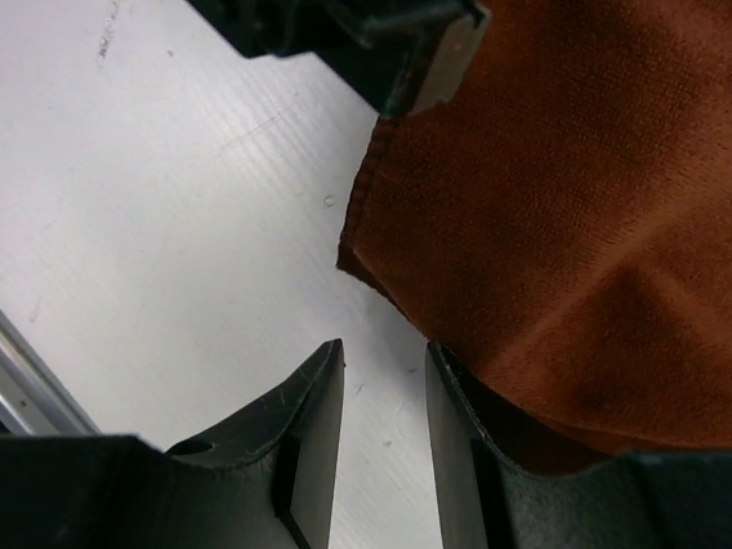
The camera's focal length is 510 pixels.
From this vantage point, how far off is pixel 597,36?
119 millimeters
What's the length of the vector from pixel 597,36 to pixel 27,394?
256 millimeters
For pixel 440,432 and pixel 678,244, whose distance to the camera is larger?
pixel 678,244
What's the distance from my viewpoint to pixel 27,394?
226 millimeters
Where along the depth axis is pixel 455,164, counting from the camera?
139 millimeters
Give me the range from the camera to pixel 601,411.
148 millimeters
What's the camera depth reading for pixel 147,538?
38 millimeters
